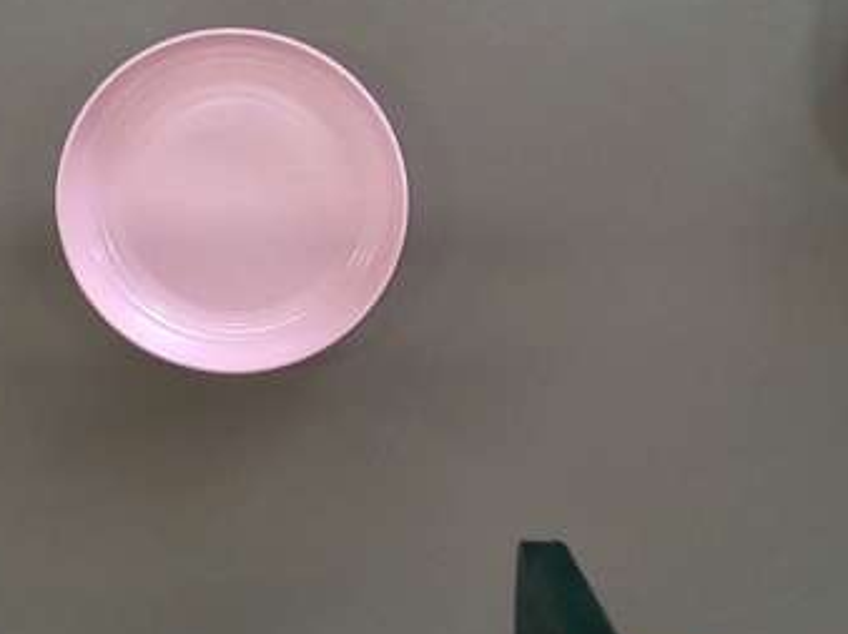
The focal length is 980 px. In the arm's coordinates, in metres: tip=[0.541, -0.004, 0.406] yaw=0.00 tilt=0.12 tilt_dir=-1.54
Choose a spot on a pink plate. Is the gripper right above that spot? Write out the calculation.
Pink plate: at (232, 186)
Spot straight below the gripper: (272, 160)
Offset right in the picture ~ -0.025 m
Offset up in the picture ~ -0.015 m
Picture right, in the arm's axes = (cos(yaw), sin(yaw)) = (cos(0.00), sin(0.00)) = (1.000, 0.000)
Picture up, in the arm's axes = (-sin(yaw), cos(yaw)) = (0.000, 1.000)
Move = offset right * picture right + offset up * picture up = -0.025 * (1.000, 0.000) + (-0.015) * (0.000, 1.000) = (-0.025, -0.015) m
Goal = tip + move = (0.541, -0.004) + (-0.025, -0.015) = (0.516, -0.019) m
Length of the move = sqrt((-0.025)**2 + (-0.015)**2) = 0.029 m
Lined up (within 0.02 m)? 0.029 >= 0.02, so no
